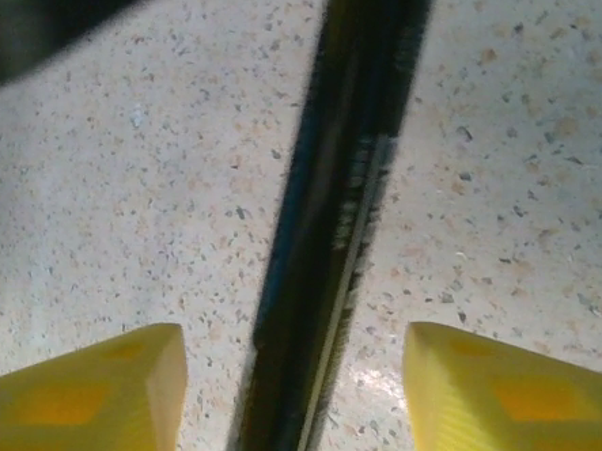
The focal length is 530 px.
I'm trying to aim at the black barrel at (x=352, y=133) — tell me the sideways and up/down shift. Reply in plain English. Answer: 7 mm right and 43 mm up to line up with the black barrel at (x=352, y=133).
